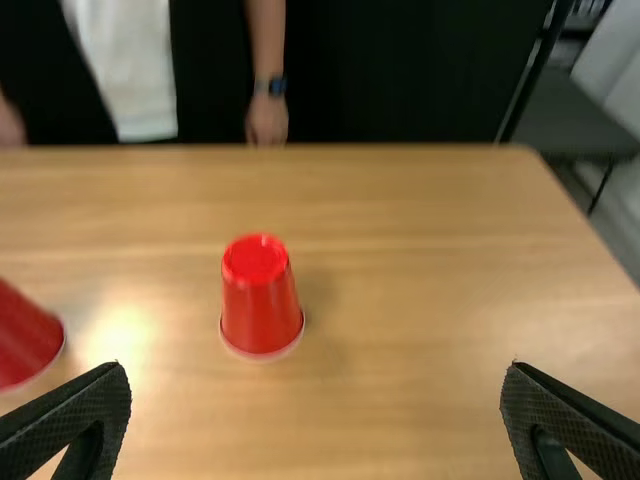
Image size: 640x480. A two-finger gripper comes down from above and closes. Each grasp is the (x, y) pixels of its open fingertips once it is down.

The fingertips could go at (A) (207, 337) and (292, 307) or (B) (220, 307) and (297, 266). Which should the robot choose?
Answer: B

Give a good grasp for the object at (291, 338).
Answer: [[211, 293], [303, 280]]

